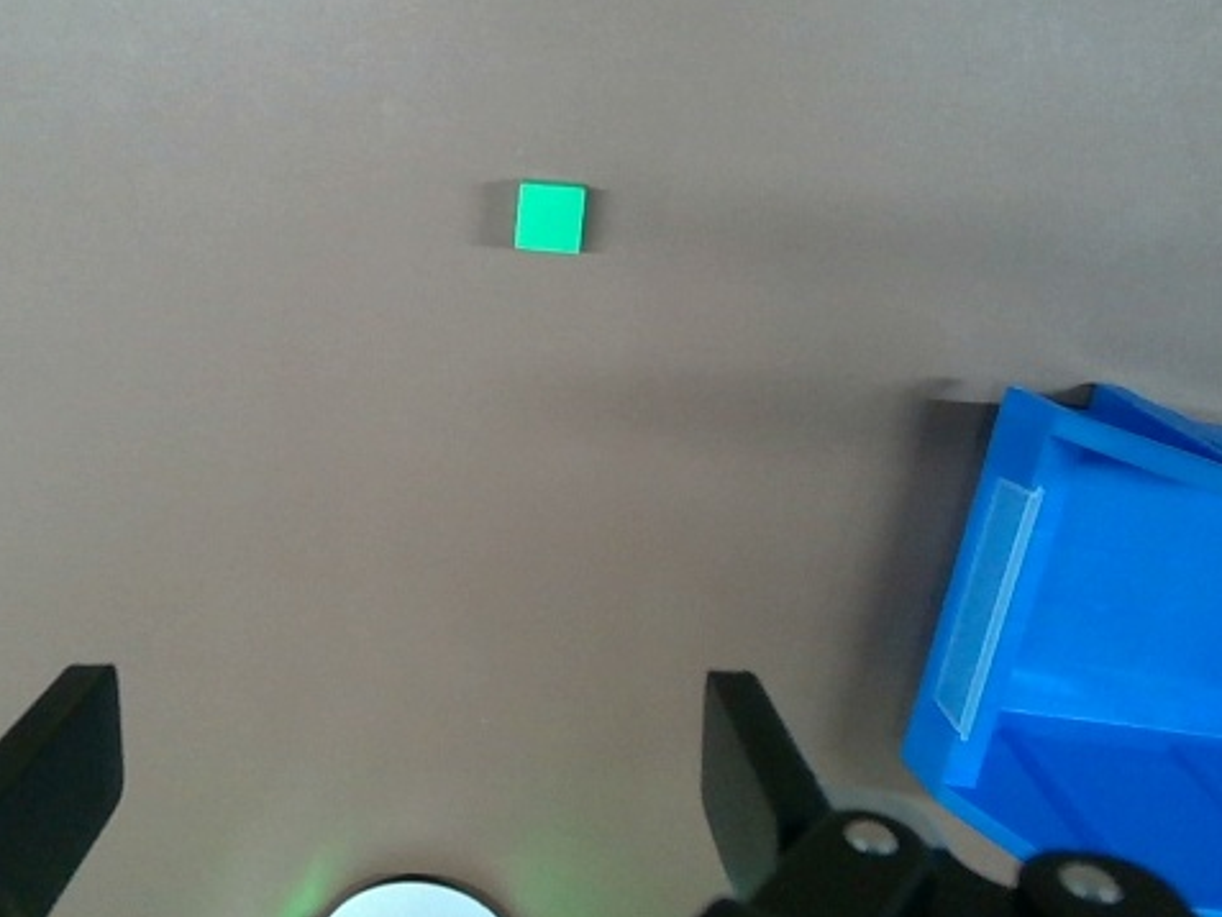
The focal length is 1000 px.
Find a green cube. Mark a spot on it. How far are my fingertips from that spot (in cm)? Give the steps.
Where the fingertips would meet: at (414, 734), depth ~ 16.4 cm
Green cube: at (552, 208), depth ~ 53.9 cm
Forward = object depth - fingertip depth = 53.9 - 16.4 = 37.5 cm
Right of the fingertips ~ 5.1 cm
Down from the fingertips ~ -14.4 cm
Distance = sqrt(forward**2 + right**2 + down**2) = sqrt(37.5**2 + 5.1**2 + (-14.4)**2) = 40.5 cm
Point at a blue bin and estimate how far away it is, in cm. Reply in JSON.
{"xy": [1102, 695], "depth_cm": 62.4}
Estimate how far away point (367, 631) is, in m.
0.64
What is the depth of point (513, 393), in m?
0.60
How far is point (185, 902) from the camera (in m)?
0.71
